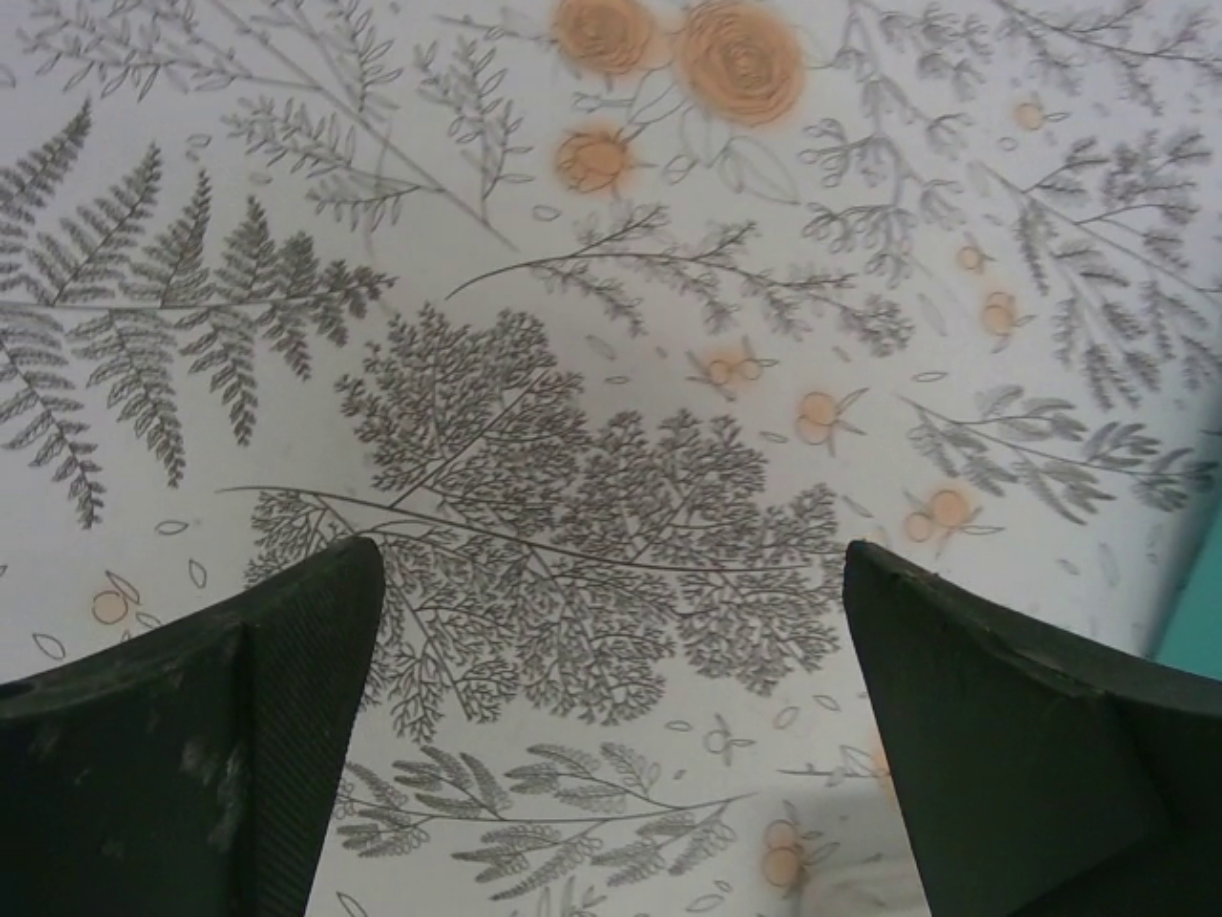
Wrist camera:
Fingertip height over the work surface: 4.4 cm
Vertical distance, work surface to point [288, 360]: 0.0 cm
